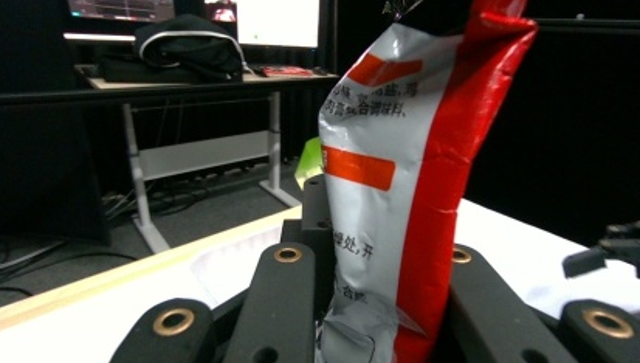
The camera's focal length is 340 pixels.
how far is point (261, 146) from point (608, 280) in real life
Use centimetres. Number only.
171.5
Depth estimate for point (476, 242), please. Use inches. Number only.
19.5
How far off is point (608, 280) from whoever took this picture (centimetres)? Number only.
43.2
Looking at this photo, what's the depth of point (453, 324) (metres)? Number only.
0.064
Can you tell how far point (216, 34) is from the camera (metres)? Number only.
1.118
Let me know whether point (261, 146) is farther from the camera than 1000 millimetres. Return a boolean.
True
